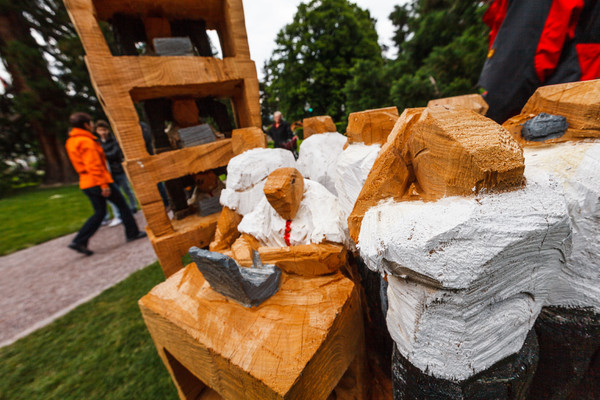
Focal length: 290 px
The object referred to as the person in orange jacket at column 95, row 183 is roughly one hundred sixty centimetres long.
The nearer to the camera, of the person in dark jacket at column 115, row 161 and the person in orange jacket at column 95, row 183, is the person in orange jacket.
